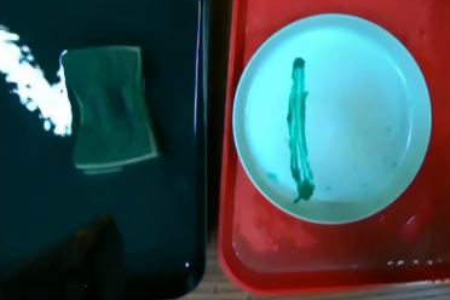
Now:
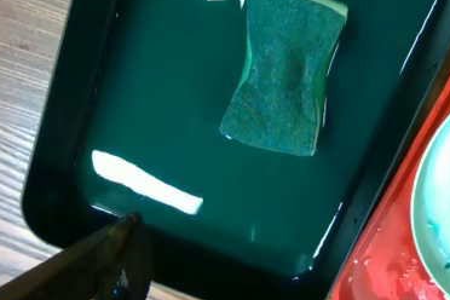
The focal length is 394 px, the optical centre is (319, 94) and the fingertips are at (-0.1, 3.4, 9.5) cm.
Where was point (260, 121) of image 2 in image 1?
[103, 145]
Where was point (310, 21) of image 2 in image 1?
[112, 62]
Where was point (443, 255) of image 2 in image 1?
[290, 195]
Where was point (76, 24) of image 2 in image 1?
out of view
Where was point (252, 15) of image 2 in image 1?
[68, 73]
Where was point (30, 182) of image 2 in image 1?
out of view
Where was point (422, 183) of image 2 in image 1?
[248, 148]
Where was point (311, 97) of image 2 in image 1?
[135, 114]
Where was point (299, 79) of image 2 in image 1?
[123, 106]
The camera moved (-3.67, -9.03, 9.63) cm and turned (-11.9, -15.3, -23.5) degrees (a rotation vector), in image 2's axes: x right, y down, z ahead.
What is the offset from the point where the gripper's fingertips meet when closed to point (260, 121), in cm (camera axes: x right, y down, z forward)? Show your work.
In image 1: (103, 145)
Lens distortion: small
Without the rotation = (103, 145) rotated by (11.9, 15.3, 23.5) degrees = (234, 1)
Shift in y = 1 − 121 = -120 px
Pixels from centre = 1 − 94 = -93 px
Depth = (focal length × move down − pixels from centre × move ahead) / shift = (394 × (-9.03) − (-93) × 9.63) / (-120) = (-3557.82 − (-895.59)) / (-120) = -2662.23 / (-120) = 22.2 cm
Right of the camera = (x − centre x) × depth / focal length = (260 − 319) × 22.2 / 394 = -3.3 cm
Down from the camera = (y − centre y) × depth / focal length = (121 − 94) × 22.2 / 394 = 1.5 cm
Offset = (right, down, depth) − fingertips = (-3.3, 1.5, 22.2) − (-0.1, 3.4, 9.5) = (-3.2, -1.9, 12.7) cm
Between the fingers? no
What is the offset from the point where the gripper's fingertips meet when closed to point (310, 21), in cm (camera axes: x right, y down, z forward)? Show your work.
In image 1: (112, 62)
Lens distortion: small
Without the rotation = (112, 62) rotated by (11.9, 15.3, 23.5) degrees = (266, -72)
Shift in y = -72 − 21 = -93 px
Pixels from centre = -72 − 94 = -166 px
Depth = (focal length × move down − pixels from centre × move ahead) / shift = (394 × (-9.03) − (-166) × 9.63) / (-93) = (-3557.82 − (-1598.58)) / (-93) = -1959.24 / (-93) = 21.1 cm
Right of the camera = (x − centre x) × depth / focal length = (310 − 319) × 21.1 / 394 = -0.5 cm
Down from the camera = (y − centre y) × depth / focal length = (21 − 94) × 21.1 / 394 = -3.9 cm
Offset = (right, down, depth) − fingertips = (-0.5, -3.9, 21.1) − (-0.1, 3.4, 9.5) = (-0.4, -7.3, 11.6) cm
Between the fingers? no
